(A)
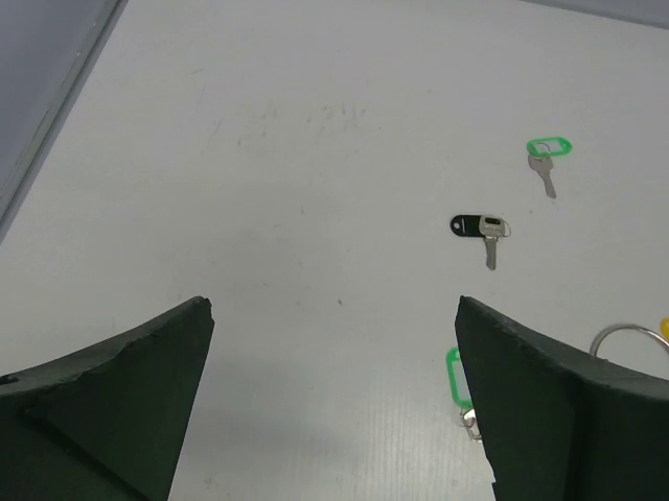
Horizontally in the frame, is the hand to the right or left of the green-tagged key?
left
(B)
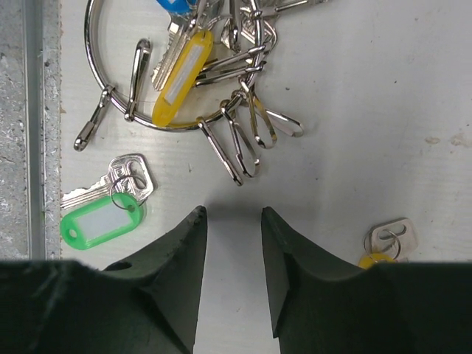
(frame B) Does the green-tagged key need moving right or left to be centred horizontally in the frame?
right
